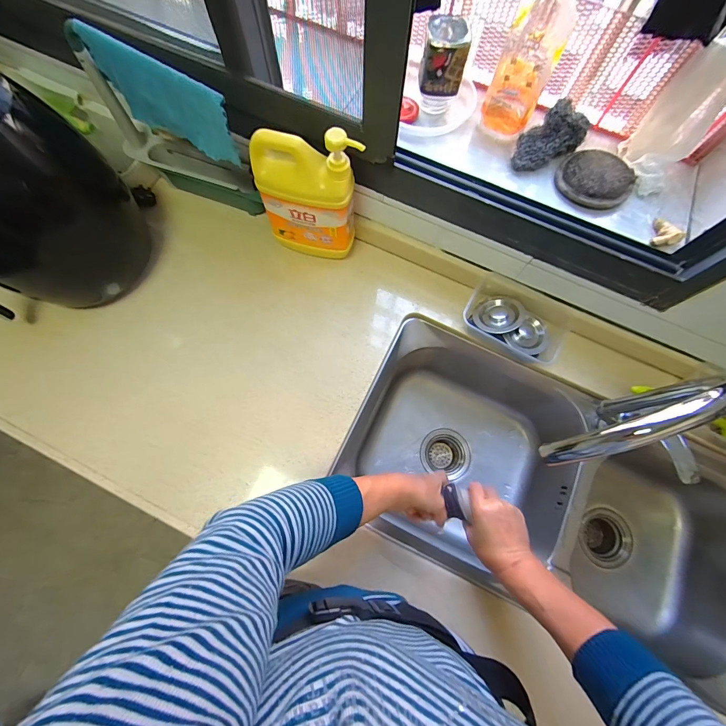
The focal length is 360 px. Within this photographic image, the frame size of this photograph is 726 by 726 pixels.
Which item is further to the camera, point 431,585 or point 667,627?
point 667,627

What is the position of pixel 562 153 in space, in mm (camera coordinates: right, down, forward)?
(333, -349, 596)

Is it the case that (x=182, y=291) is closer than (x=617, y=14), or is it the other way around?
(x=617, y=14)

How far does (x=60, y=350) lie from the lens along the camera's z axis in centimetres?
65.2

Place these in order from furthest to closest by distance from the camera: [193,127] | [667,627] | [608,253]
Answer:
[667,627] → [193,127] → [608,253]

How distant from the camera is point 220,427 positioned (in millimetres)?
608

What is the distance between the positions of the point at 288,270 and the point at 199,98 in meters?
0.283

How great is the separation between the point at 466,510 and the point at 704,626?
0.478 m

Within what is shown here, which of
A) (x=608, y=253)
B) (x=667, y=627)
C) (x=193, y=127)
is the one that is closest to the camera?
(x=608, y=253)

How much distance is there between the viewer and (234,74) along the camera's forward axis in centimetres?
51.6

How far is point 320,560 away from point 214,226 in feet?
2.129

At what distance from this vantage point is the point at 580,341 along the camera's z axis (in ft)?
2.250

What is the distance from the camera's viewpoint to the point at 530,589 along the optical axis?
432mm

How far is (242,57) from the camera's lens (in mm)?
484

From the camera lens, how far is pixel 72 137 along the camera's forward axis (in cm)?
50.3

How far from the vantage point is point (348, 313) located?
66.6 cm

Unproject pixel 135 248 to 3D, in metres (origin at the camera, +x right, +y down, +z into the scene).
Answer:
(-0.401, -0.202, 0.631)

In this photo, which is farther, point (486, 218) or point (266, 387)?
point (266, 387)

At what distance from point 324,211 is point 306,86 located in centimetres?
43.6

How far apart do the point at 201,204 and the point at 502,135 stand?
0.582 m

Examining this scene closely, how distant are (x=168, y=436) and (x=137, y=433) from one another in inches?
2.19

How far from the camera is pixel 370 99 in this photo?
442mm

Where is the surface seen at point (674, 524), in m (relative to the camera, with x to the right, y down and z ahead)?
(0.641, 0.333, 0.737)
